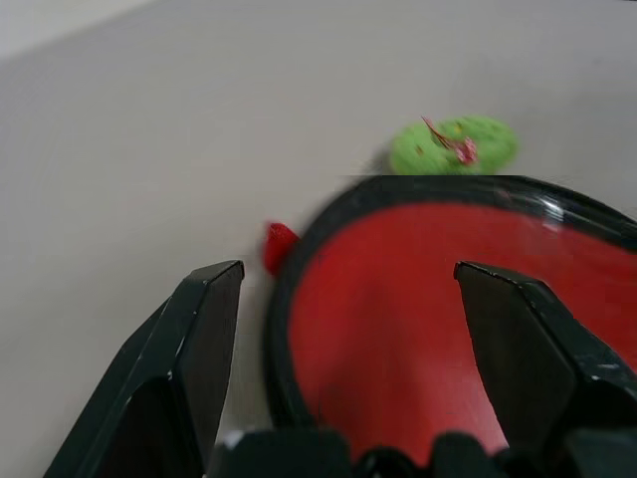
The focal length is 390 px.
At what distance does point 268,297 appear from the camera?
16.5cm

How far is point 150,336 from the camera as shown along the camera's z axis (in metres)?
0.066

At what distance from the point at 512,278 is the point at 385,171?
16.2 cm

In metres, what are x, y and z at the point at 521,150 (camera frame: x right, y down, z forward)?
(0.133, -0.058, 0.256)

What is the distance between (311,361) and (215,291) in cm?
6.2

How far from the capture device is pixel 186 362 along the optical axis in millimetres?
63

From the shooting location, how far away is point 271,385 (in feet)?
0.432

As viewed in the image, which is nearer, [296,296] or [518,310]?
[518,310]

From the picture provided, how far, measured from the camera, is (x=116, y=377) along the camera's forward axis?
0.061 m

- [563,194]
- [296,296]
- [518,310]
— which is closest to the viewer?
[518,310]

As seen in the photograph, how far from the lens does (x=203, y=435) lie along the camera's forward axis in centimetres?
6.9

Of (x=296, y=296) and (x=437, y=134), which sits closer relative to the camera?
(x=296, y=296)

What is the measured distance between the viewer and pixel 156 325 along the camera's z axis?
68mm

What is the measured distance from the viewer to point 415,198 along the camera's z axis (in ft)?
0.634

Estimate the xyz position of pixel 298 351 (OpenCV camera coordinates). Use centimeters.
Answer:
(-0.6, 3.7, 13.3)

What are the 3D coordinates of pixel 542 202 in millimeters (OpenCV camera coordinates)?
(112, -18, 194)

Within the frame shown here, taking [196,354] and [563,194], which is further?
[563,194]

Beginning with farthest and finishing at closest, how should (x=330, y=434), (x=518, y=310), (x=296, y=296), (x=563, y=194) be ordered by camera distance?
(x=563, y=194)
(x=296, y=296)
(x=518, y=310)
(x=330, y=434)

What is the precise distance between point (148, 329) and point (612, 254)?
20.0cm

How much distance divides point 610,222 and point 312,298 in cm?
15.1

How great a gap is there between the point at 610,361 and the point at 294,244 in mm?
122

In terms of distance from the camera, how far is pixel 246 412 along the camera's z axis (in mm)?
130
